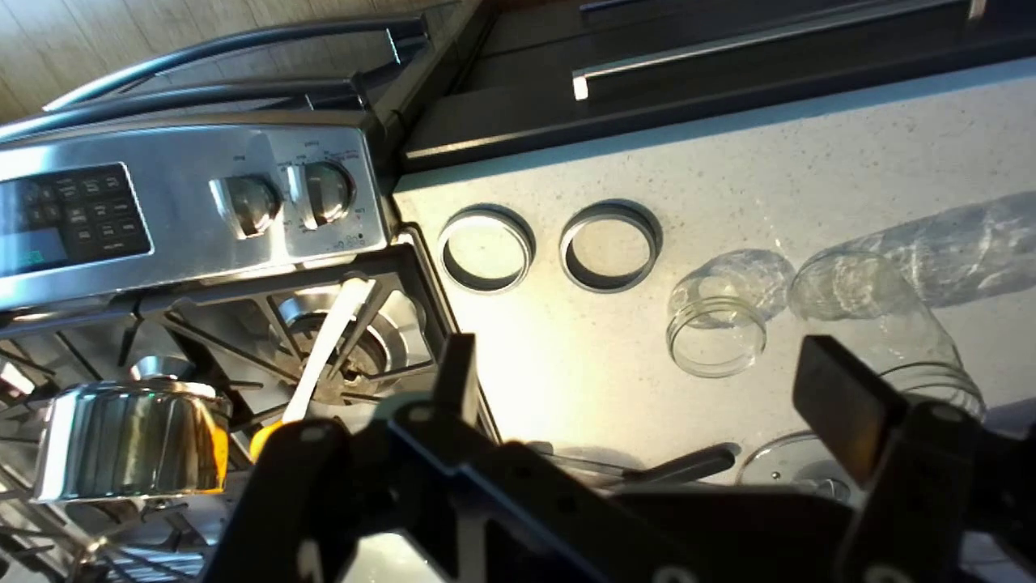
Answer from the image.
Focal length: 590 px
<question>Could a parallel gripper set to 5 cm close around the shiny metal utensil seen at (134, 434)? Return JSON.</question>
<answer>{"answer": false}</answer>
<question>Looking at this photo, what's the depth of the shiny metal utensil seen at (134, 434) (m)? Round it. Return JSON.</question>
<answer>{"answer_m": 0.57}</answer>
